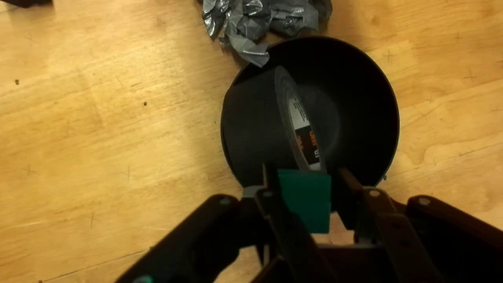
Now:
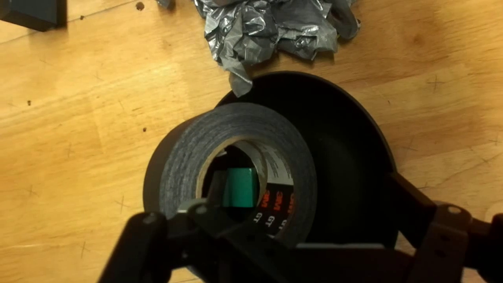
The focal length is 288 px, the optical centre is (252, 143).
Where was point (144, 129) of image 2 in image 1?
[145, 103]
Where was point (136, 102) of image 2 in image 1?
[135, 78]
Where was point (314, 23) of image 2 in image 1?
[300, 5]
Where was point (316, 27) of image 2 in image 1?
[302, 9]
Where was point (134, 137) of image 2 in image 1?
[135, 111]
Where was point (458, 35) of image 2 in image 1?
[403, 18]
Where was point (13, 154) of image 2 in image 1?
[4, 135]
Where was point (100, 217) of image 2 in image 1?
[108, 187]
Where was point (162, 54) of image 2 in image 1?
[157, 31]
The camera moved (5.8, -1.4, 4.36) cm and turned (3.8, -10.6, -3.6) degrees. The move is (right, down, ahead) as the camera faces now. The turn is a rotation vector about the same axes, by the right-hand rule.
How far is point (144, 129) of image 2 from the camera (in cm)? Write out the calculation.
Same point in image 1: (145, 103)
Lens distortion: small
Without the rotation = (145, 103) rotated by (-3.8, 10.6, 3.6) degrees = (205, 119)
Parallax in x = 205 - 144 = 61 px
Pixels from centre = 205 - 252 = -47 px
Depth = (focal length · move right - pixels from centre · move ahead) / parallax = (288 · 5.8 - (-47) · 4.36) / 61 = (1670.4 - (-204.92)) / 61 = 1875.32 / 61 = 30.7 cm
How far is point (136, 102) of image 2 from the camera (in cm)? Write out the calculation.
Same point in image 1: (135, 78)
Lens distortion: small
Without the rotation = (135, 78) rotated by (-3.8, 10.6, 3.6) degrees = (198, 96)
Parallax in x = 198 - 136 = 62 px
Pixels from centre = 198 - 252 = -54 px
Depth = (focal length · move right - pixels from centre · move ahead) / parallax = (288 · 5.8 - (-54) · 4.36) / 62 = (1670.4 - (-235.44)) / 62 = 1905.84 / 62 = 30.7 cm
